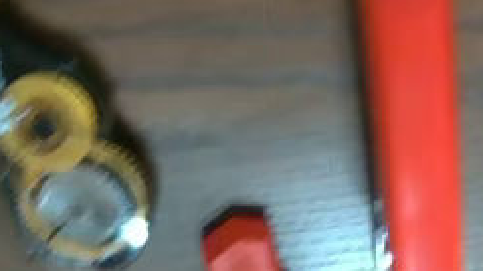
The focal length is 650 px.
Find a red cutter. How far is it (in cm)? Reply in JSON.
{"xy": [412, 135], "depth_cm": 16.5}
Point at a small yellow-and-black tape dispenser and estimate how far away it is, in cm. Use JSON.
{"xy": [56, 182], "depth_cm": 19.4}
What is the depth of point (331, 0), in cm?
18.5
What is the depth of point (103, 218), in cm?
20.0
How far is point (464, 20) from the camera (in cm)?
18.8
